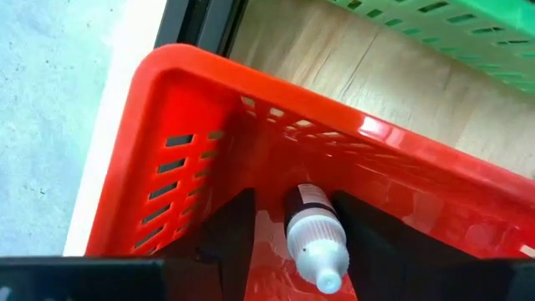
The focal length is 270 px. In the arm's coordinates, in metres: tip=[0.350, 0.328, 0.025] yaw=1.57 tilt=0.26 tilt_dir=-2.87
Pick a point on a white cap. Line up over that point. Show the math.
White cap: at (315, 238)
Going straight down, the gripper lands at: (294, 200)
Error right in the picture ~ 0.005 m
Error up in the picture ~ 0.000 m
Picture right, in the arm's axes = (cos(yaw), sin(yaw)) = (cos(1.57), sin(1.57)) = (0.001, 1.000)
Picture up, in the arm's axes = (-sin(yaw), cos(yaw)) = (-1.000, 0.001)
Move = error right * picture right + error up * picture up = 0.005 * (0.001, 1.000) + 0.000 * (-1.000, 0.001) = (0.000, 0.005) m
New position = tip + move = (0.350, 0.328) + (0.000, 0.005) = (0.350, 0.333) m
Distance to move = sqrt(0.000**2 + 0.005**2) = 0.005 m
Lined up already (within 0.02 m)? 0.005 < 0.02, so yes
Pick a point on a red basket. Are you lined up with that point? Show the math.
Red basket: at (201, 93)
Going straight down, the gripper lands at: (294, 200)
Error right in the picture ~ -0.023 m
Error up in the picture ~ 0.038 m
Picture right, in the arm's axes = (cos(yaw), sin(yaw)) = (cos(1.57), sin(1.57)) = (0.001, 1.000)
Picture up, in the arm's axes = (-sin(yaw), cos(yaw)) = (-1.000, 0.001)
Move = error right * picture right + error up * picture up = -0.023 * (0.001, 1.000) + 0.038 * (-1.000, 0.001) = (-0.038, -0.023) m
New position = tip + move = (0.350, 0.328) + (-0.038, -0.023) = (0.312, 0.305) m
Distance to move = sqrt((-0.038)**2 + (-0.023)**2) = 0.044 m
Lined up (within 0.02 m)? 0.044 >= 0.02, so no
